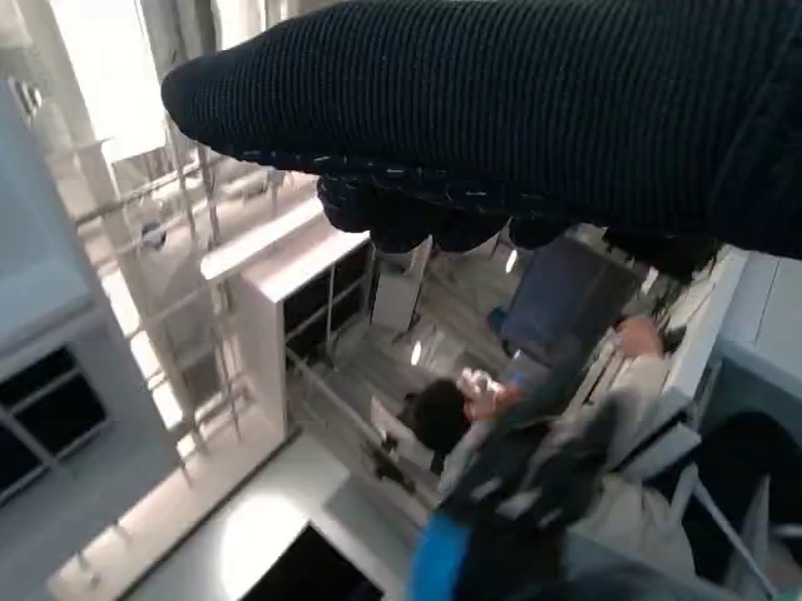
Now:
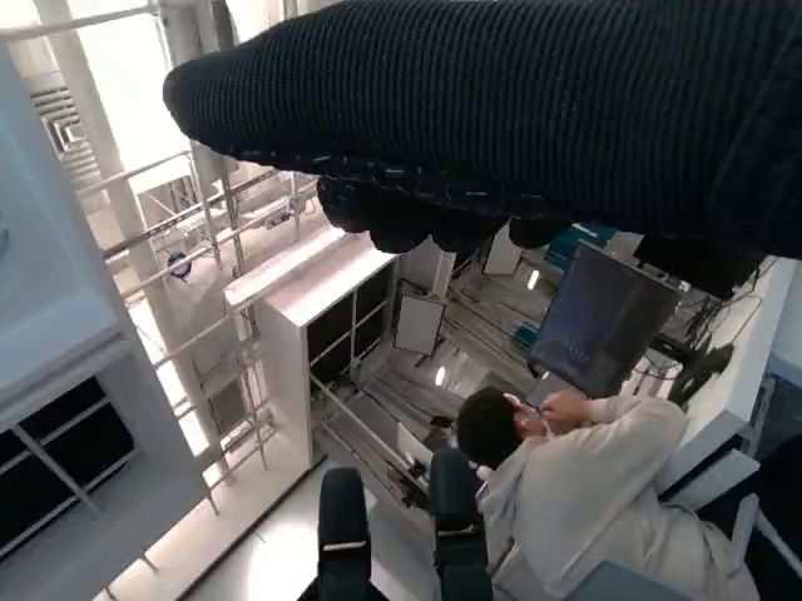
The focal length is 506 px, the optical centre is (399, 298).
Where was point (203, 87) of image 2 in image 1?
on the gripper
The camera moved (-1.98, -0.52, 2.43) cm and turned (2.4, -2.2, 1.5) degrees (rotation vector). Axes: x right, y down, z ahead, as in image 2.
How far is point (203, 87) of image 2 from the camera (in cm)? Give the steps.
Match in image 1: it moves with the camera, so can't triangulate
Estimated depth ≈ 8.4 cm
